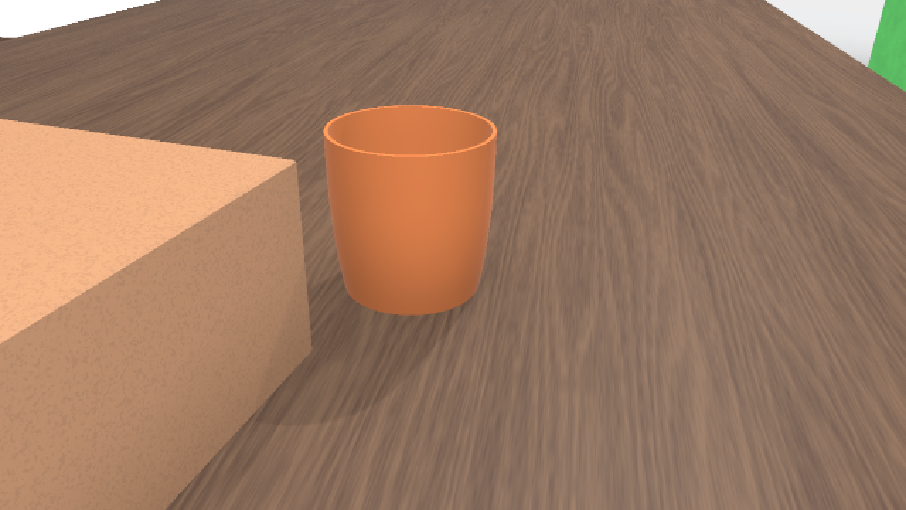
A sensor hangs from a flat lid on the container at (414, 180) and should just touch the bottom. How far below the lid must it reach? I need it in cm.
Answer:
5.7 centimeters
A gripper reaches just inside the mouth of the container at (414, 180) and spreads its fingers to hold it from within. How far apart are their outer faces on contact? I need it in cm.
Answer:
5.6 centimeters
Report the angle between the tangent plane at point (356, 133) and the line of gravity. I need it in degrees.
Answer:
0°
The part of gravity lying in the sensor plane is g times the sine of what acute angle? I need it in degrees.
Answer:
63°
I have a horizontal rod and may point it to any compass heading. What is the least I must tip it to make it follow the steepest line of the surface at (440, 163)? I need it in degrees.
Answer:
89°
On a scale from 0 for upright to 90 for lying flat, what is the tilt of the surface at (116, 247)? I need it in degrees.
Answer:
90°
